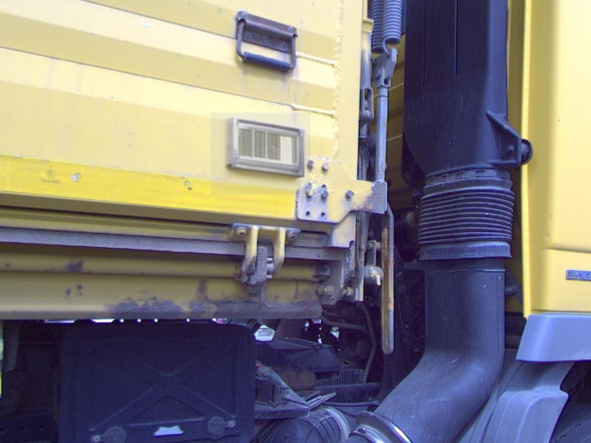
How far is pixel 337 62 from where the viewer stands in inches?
49.4

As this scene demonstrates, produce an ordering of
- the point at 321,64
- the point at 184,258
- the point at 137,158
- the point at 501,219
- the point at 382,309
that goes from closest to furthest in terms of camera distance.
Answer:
the point at 137,158 < the point at 184,258 < the point at 321,64 < the point at 501,219 < the point at 382,309

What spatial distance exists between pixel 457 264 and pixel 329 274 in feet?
3.75

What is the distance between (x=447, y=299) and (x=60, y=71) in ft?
3.89

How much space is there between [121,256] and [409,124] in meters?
1.12

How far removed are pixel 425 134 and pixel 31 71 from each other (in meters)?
1.08

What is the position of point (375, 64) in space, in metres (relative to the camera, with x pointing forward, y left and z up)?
(1.30, -0.18, 0.33)

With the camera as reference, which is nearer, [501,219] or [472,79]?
[501,219]

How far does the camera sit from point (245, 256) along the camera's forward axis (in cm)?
121

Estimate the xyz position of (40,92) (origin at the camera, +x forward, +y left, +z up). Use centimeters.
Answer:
(129, 54, 26)

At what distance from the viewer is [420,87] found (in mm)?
1840

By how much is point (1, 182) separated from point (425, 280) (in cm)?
120

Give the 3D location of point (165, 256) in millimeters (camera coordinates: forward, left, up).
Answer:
(1155, 253, -67)

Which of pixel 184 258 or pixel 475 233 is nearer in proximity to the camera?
pixel 184 258

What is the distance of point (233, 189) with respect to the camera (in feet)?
4.89

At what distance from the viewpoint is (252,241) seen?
122cm

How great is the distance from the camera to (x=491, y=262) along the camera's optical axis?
1.87 m

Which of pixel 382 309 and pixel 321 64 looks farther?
pixel 382 309

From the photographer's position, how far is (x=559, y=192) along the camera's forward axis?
1.44 m

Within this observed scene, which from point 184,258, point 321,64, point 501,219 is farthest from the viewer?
point 501,219

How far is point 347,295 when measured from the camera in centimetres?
267

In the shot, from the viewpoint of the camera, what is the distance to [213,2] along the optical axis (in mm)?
1141

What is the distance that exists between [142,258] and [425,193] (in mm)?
905
